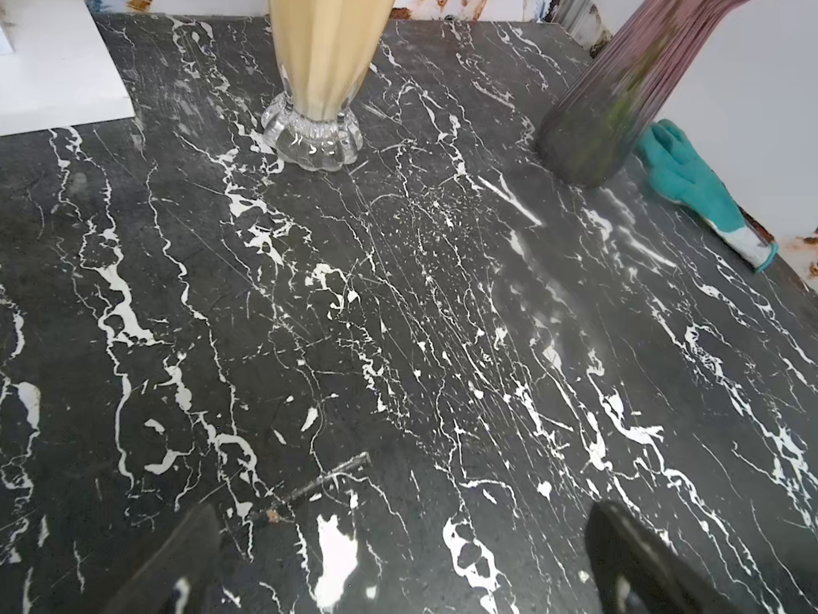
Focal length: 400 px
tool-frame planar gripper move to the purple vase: right: 0.192 m; up: 0.047 m
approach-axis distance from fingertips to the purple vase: 0.381 m
